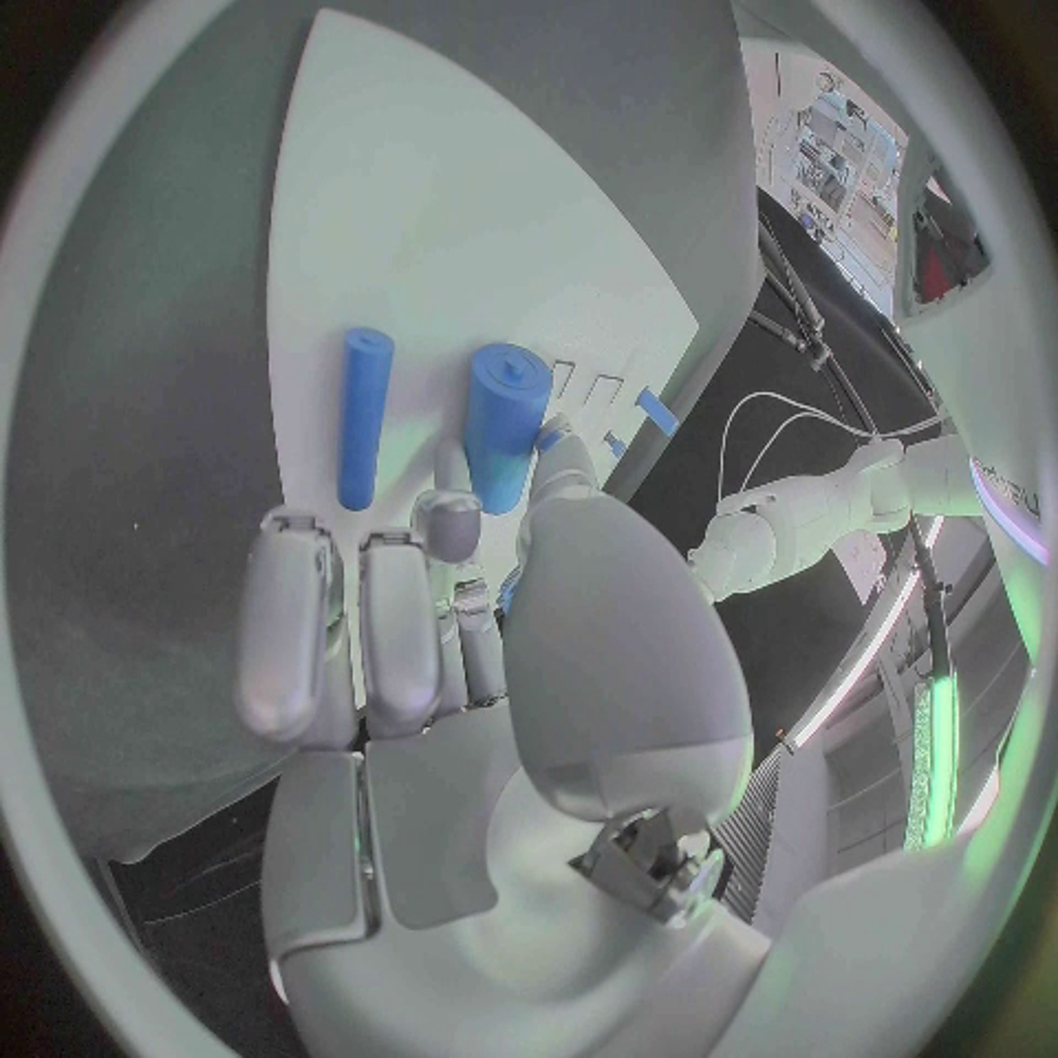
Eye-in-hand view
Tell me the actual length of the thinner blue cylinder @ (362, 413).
49 millimeters.

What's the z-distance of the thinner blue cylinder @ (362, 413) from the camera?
76 millimeters.

